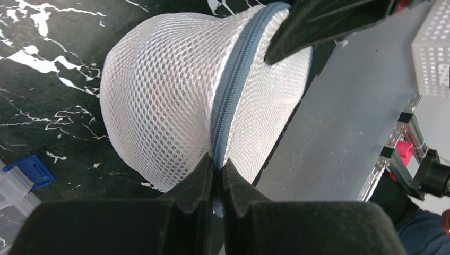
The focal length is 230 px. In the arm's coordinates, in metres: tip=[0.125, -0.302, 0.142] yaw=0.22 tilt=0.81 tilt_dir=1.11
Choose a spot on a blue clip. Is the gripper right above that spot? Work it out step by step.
Blue clip: pixel (30, 164)
Going straight down, the gripper lands at: (154, 119)
Gap right in the image ≈ -0.108 m
Gap up in the image ≈ -0.017 m
Image right, in the arm's axes = (cos(yaw), sin(yaw)) = (cos(0.22), sin(0.22)) = (0.976, 0.218)
Image up, in the arm's axes = (-sin(yaw), cos(yaw)) = (-0.218, 0.976)
Move = gap right × image right + gap up × image up = -0.108 × (0.976, 0.218) + (-0.017) × (-0.218, 0.976) = (-0.102, -0.040) m
Goal = tip + move = (0.125, -0.302) + (-0.102, -0.040) = (0.023, -0.342) m
Length of the move = √((-0.102)² + (-0.040)²) = 0.110 m
Lined up (within 0.02 m)? 0.110 ≥ 0.02, so no
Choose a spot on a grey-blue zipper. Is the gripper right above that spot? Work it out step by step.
Grey-blue zipper: pixel (236, 70)
Going straight down, the gripper lands at: (154, 119)
Gap right in the image ≈ -0.005 m (as if seen from straight overhead; perspective puts the point's pixel right of the landing spot)
Gap up in the image ≈ 0.055 m
Image right, in the arm's axes = (cos(yaw), sin(yaw)) = (cos(0.22), sin(0.22)) = (0.976, 0.218)
Image up, in the arm's axes = (-sin(yaw), cos(yaw)) = (-0.218, 0.976)
Move = gap right × image right + gap up × image up = -0.005 × (0.976, 0.218) + 0.055 × (-0.218, 0.976) = (-0.017, 0.053) m
Goal = tip + move = (0.125, -0.302) + (-0.017, 0.053) = (0.108, -0.249) m
Length of the move = √((-0.017)² + 0.053²) = 0.056 m
Lined up (within 0.02 m)? 0.056 ≥ 0.02, so no
